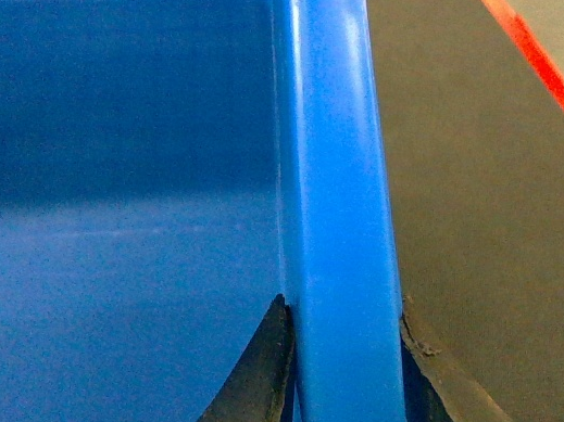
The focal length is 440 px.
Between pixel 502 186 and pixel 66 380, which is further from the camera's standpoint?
pixel 502 186

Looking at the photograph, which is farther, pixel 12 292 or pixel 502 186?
pixel 502 186

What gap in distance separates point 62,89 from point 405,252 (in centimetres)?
28.5

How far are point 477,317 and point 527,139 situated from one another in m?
0.237

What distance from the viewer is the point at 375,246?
72 millimetres

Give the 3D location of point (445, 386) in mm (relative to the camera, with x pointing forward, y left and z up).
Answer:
(67, -26, -28)

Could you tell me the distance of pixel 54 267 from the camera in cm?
22.8

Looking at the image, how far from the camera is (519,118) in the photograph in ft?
1.593

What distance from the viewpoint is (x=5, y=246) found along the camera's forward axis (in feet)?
0.761

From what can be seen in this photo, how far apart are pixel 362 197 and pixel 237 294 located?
154 millimetres

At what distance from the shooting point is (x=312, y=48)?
8.1cm

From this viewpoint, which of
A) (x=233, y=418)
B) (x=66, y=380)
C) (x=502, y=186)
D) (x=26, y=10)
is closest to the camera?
(x=233, y=418)

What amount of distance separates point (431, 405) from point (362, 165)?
1.59 inches

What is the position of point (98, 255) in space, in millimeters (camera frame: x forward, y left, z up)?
(228, 94, -23)

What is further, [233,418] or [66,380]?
[66,380]

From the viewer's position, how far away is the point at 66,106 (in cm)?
25.1

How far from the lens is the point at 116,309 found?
21.9 cm

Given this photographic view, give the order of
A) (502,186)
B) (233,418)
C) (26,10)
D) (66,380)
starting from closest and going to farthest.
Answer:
(233,418), (66,380), (26,10), (502,186)

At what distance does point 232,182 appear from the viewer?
0.776 ft

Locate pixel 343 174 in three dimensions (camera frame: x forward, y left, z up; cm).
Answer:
(7.5, -1.1, 0.6)

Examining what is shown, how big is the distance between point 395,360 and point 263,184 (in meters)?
0.171

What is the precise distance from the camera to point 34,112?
0.251m
